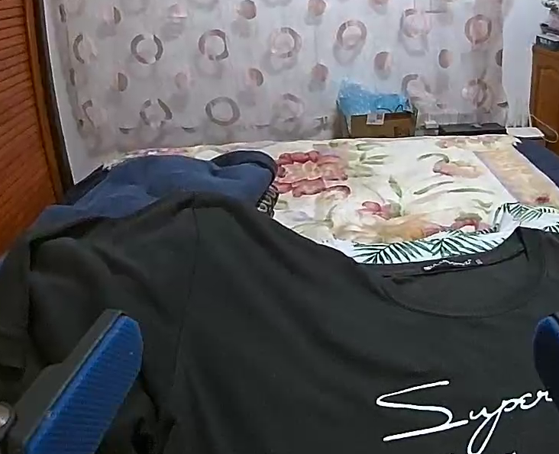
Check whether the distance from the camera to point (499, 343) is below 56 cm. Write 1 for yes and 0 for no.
1

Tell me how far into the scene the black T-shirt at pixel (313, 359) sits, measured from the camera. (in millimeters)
297 mm.

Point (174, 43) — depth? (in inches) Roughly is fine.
76 in.

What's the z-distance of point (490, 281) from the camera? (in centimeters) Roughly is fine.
38 cm.

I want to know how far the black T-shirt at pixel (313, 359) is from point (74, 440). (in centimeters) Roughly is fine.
23 cm.

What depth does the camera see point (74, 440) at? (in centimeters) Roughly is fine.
8 cm.

